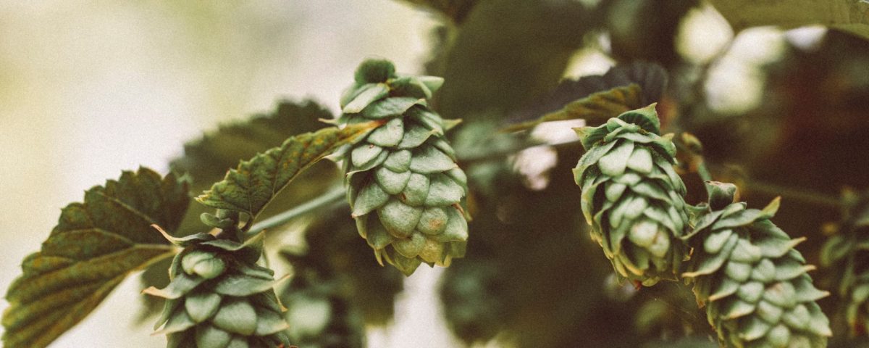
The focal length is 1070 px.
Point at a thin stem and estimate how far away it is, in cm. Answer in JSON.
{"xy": [300, 210], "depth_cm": 24.1}
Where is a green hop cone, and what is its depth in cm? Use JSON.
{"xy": [403, 170], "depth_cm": 20.4}
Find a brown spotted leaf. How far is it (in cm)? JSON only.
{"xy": [276, 169], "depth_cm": 20.9}
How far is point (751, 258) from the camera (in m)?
0.192
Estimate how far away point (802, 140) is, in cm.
32.5
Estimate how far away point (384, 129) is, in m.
0.209
